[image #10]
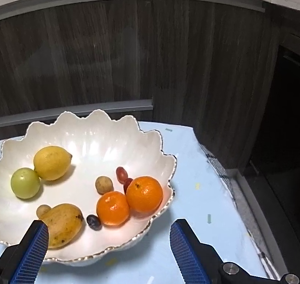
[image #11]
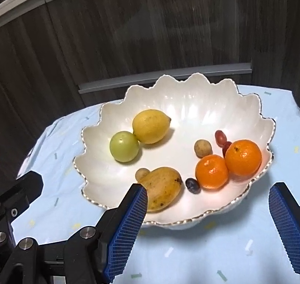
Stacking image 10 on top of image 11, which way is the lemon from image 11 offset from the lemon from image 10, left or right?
right
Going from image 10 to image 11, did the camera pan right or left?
left
